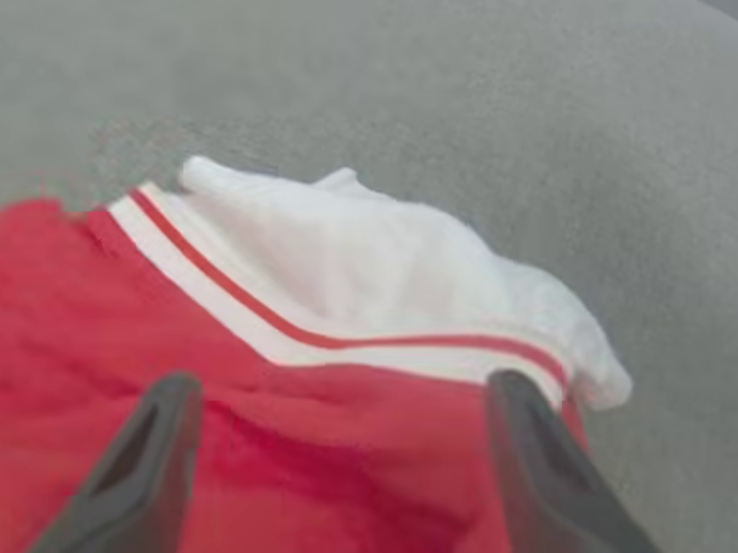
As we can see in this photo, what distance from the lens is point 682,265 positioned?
11.31 inches

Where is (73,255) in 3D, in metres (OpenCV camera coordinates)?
(-0.088, -0.007, 0.216)

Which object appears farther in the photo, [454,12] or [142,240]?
[454,12]

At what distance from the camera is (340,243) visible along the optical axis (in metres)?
0.207

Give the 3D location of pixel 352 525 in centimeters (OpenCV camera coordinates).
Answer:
(-0.4, 5.9, 16.6)

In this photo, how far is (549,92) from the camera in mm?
343

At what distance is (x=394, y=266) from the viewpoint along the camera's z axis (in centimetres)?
20.2

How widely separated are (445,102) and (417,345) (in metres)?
0.161

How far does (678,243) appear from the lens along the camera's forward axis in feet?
0.971

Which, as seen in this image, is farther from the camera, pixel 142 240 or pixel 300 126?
pixel 300 126

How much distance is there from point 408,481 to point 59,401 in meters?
0.094

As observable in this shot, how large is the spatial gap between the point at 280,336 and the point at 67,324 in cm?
5.9

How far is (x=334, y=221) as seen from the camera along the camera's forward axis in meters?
0.209

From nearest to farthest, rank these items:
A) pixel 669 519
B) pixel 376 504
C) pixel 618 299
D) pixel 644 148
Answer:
pixel 376 504, pixel 669 519, pixel 618 299, pixel 644 148

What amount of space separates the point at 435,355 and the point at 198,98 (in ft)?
0.508

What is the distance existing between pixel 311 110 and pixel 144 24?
82mm

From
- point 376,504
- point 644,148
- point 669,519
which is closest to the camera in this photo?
point 376,504

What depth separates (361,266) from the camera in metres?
0.204

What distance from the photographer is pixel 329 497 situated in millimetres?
171

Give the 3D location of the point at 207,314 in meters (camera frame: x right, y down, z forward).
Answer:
(-0.046, 0.011, 0.208)

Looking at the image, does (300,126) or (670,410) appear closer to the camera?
(670,410)

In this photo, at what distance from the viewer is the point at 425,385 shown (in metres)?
0.175

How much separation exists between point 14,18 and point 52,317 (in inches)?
6.30
